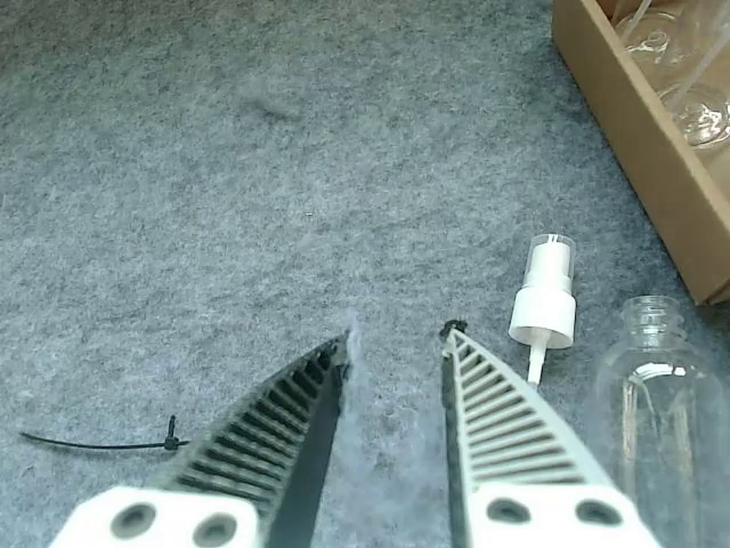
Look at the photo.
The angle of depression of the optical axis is 64 degrees.
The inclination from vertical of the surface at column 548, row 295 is 70 degrees.
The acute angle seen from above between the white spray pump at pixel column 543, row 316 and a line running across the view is 77 degrees.
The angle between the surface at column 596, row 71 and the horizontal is 88 degrees.
